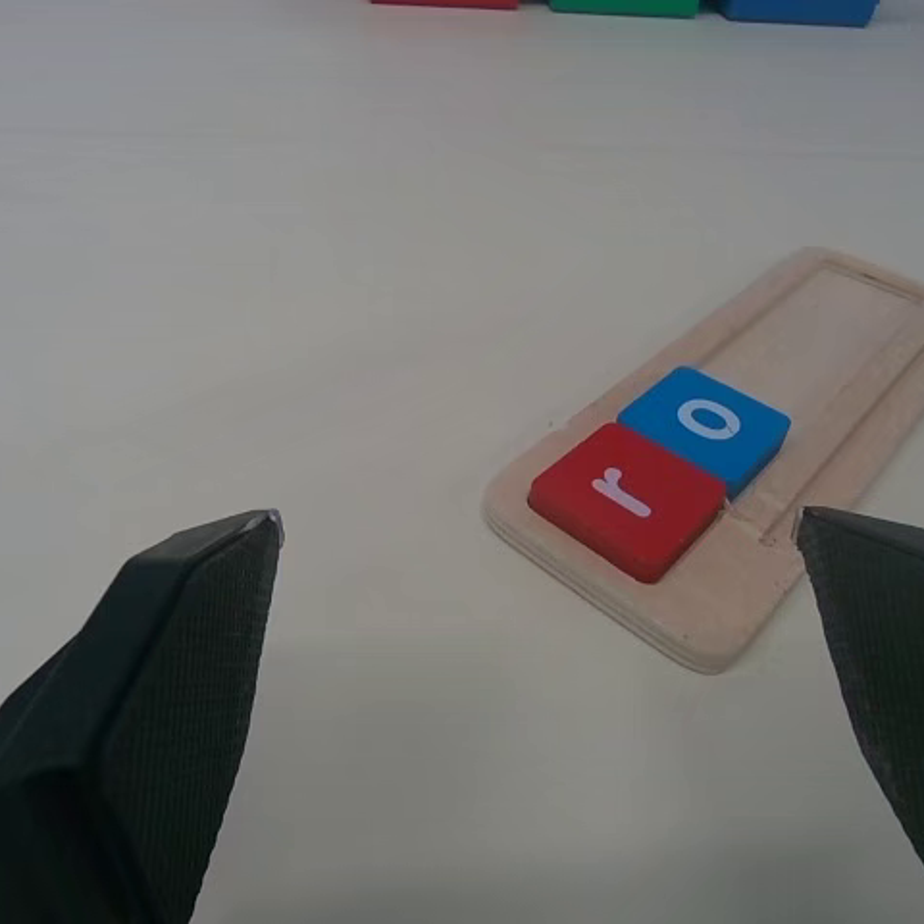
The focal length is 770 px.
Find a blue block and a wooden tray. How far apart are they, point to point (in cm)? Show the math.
Blue block: at (699, 418), depth ≈ 18.1 cm
Wooden tray: at (840, 341), depth ≈ 22.5 cm
Gap across the image ≈ 6.0 cm
Depth gap = 22.5 − 18.1 = 4.4 cm
Straight-line distance = √(gap across the image² + depth gap²) = √(6.0² + 4.4²) = 7.4 cm
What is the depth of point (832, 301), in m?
0.242
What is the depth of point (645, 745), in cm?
12.9
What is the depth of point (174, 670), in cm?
6.9
